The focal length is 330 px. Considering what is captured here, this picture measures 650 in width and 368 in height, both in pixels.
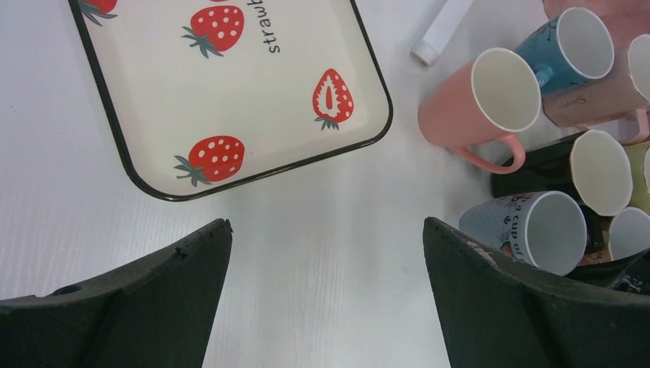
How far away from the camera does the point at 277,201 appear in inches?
12.68

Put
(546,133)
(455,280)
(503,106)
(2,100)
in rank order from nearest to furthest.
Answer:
(455,280) < (2,100) < (503,106) < (546,133)

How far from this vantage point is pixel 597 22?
354 millimetres

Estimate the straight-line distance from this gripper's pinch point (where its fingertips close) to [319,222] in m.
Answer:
0.184

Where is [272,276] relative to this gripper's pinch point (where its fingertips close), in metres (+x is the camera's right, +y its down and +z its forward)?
(-0.053, 0.067, 0.162)

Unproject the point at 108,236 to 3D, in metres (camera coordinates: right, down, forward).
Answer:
(-0.185, 0.043, 0.273)

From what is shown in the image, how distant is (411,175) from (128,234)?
0.932ft

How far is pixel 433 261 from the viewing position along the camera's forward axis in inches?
5.21

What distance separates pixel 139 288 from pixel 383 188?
302 millimetres

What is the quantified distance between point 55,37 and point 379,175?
32.2cm

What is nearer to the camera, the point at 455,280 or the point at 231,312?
the point at 455,280

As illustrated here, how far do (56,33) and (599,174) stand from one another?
1.702 feet

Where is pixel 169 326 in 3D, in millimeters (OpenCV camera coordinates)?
(-44, 39, 90)

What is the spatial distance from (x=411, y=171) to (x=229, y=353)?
258 millimetres

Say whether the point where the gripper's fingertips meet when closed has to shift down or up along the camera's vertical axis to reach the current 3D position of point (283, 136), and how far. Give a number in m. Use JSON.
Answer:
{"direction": "up", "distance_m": 0.067}

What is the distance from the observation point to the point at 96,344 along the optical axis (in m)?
0.063

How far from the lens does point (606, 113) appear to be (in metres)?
0.386

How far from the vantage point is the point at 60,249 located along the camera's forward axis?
0.262 m

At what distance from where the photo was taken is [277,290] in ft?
1.019

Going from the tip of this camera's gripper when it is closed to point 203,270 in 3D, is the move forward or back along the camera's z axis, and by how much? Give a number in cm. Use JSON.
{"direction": "back", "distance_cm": 3.5}

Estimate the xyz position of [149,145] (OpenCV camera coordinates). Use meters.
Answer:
(-0.159, -0.035, 0.290)

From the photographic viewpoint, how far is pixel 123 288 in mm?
74

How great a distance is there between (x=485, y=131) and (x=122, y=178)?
1.072 ft

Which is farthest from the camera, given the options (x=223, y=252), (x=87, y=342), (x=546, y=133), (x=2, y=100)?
(x=546, y=133)

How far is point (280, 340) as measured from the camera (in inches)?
12.03

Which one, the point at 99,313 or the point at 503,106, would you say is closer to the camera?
the point at 99,313

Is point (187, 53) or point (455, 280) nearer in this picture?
point (455, 280)
